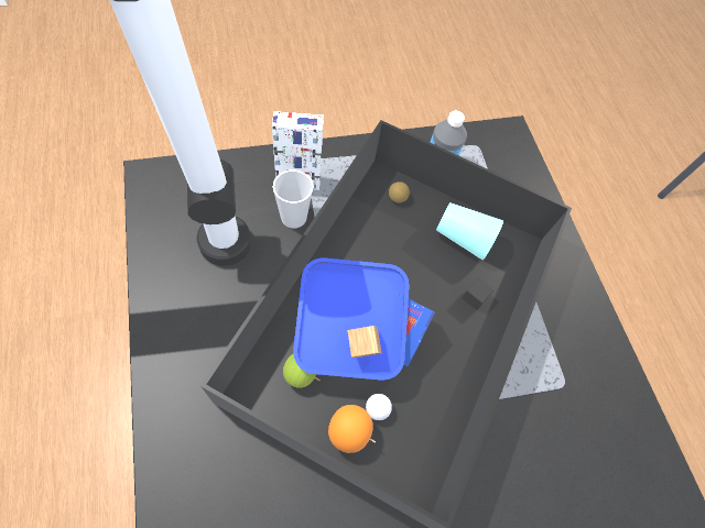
<question>Depth to the tray at pixel (x=345, y=308), please. Roughly is fine.</question>
<answer>85 centimeters</answer>
<question>How far is pixel (x=203, y=36) from me, looking through this camera? Roughly is fine.</question>
<answer>223 centimeters</answer>
<question>Determine whether the cup at pixel (x=469, y=229) is located at a distance greater than 200 centimeters from the camera.</question>
<answer>no</answer>
<question>Is the block at pixel (x=364, y=341) or is pixel (x=477, y=176) the farther one from the camera?</question>
<answer>pixel (x=477, y=176)</answer>
<question>How far are the tray at pixel (x=345, y=308) and the cup at pixel (x=469, y=229) from each other? Roughly is fine.</question>
<answer>29 centimeters</answer>
<question>Can you tell how far pixel (x=684, y=125) is from the camera? Roughly is fine.</question>
<answer>225 centimeters</answer>
<question>between pixel (x=494, y=257) and pixel (x=165, y=47) which is further from camera</question>
<answer>pixel (x=494, y=257)</answer>
<question>I want the one farther from the camera, pixel (x=366, y=118) or pixel (x=404, y=339).</question>
<answer>pixel (x=366, y=118)</answer>
